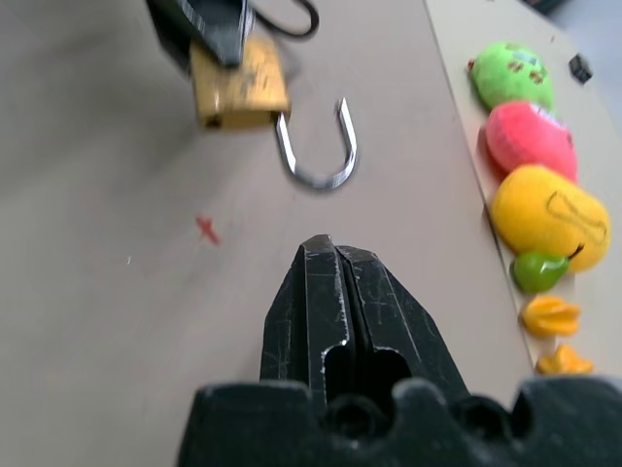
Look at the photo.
[request] If you measured straight from the surface at (x=39, y=289) to the surface at (x=460, y=177) with a ruler, what would you get? Reply in plain English.
[reply] The actual distance between the surface at (x=39, y=289) and the surface at (x=460, y=177) is close to 29.5 cm.
[request] Looking at this photo, what's the depth of the surface at (x=461, y=162)? Reply in plain English.
[reply] From the lens, the surface at (x=461, y=162) is about 33.0 cm away.
[request] Is the surface at (x=468, y=398) in excess of 10 cm from the lens?
[reply] no
